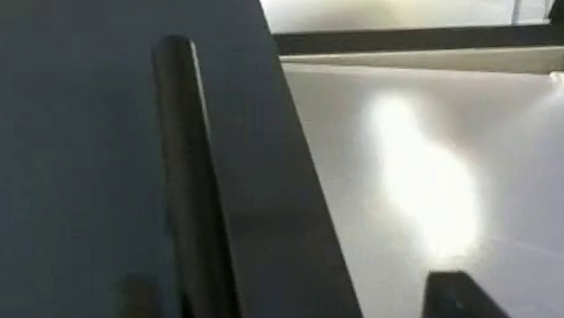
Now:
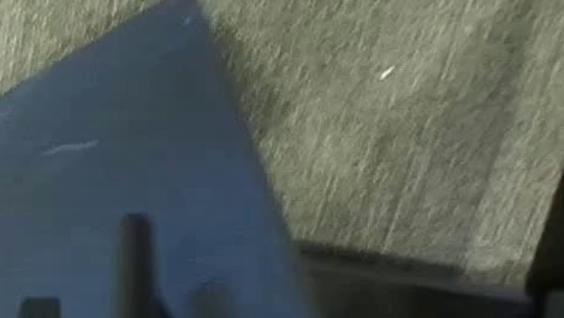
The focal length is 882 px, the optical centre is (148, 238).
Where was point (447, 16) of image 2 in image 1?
out of view
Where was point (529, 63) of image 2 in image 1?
out of view
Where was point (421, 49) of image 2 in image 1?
out of view
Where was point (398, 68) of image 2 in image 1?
out of view
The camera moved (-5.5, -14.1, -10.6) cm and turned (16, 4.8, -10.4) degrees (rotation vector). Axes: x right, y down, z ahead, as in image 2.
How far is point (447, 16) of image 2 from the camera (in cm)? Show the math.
In image 1: out of view, so can't triangulate
Depth by eye ~ 80.2 cm
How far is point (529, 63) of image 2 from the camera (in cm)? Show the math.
In image 1: out of view, so can't triangulate
Depth by eye ~ 81.8 cm
